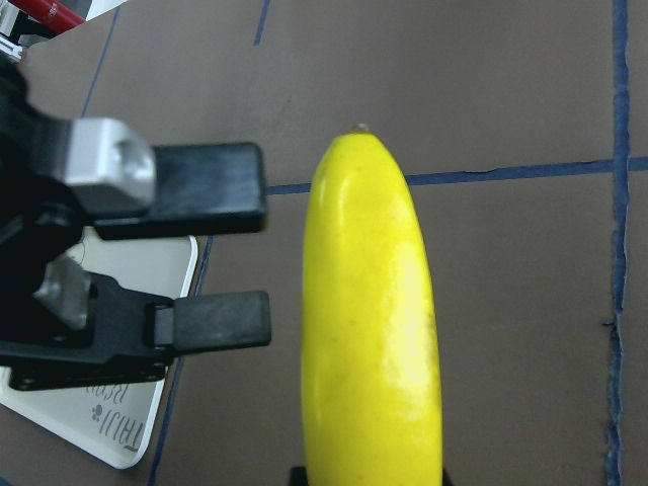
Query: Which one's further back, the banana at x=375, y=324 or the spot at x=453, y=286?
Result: the spot at x=453, y=286
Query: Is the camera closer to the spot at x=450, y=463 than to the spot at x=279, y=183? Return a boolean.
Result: true
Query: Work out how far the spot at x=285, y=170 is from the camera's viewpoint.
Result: 50.9 centimeters
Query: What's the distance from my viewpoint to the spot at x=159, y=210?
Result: 12.0 centimeters
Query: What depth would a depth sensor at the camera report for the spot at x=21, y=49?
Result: 109.7 centimeters
